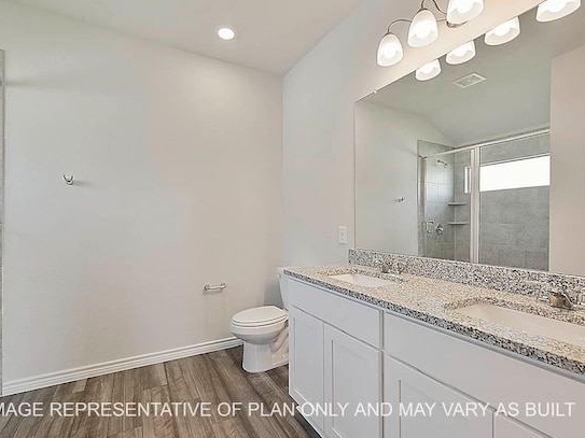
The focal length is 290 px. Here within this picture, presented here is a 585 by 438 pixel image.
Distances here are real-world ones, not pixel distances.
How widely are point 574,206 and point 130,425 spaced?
2402 millimetres

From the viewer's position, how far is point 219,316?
2656 millimetres

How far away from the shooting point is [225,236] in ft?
8.85

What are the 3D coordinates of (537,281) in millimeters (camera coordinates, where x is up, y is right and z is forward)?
(-251, 977, 1218)

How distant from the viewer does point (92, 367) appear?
2.12 metres

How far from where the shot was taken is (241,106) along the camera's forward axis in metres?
2.78

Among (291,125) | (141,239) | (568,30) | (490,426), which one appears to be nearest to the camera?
(490,426)

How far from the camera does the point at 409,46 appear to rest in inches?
66.5

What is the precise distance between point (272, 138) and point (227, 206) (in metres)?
0.84

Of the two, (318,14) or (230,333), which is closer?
(318,14)

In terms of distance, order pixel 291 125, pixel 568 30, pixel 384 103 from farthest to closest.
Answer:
pixel 291 125 > pixel 384 103 > pixel 568 30

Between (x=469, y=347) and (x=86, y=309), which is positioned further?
(x=86, y=309)

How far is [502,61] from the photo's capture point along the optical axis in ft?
4.54

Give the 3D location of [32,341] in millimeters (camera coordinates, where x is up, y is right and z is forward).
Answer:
(-850, -1797, 1941)

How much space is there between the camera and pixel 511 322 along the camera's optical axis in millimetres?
1120

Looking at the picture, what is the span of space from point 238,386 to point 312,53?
2.69m

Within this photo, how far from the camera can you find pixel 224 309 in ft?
8.80

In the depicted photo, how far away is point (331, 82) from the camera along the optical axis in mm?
2313

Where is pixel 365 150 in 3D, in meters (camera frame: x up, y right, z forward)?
(0.48, 0.50, 2.06)

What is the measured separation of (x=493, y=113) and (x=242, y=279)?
2.24 meters

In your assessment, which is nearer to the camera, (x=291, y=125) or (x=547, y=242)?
(x=547, y=242)

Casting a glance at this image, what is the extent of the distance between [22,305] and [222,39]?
8.03 feet

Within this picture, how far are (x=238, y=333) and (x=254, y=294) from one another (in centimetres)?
66
